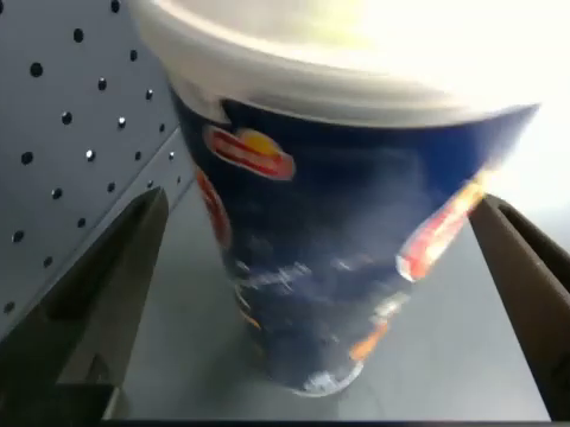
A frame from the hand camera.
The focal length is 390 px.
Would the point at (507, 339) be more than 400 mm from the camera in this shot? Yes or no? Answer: no
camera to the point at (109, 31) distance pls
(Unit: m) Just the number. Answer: 0.181
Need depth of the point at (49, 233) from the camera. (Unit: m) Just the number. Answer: 0.184
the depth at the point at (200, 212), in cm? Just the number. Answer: 26.9
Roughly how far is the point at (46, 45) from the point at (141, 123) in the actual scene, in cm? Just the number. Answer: 6.6
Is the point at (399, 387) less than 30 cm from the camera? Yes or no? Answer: yes
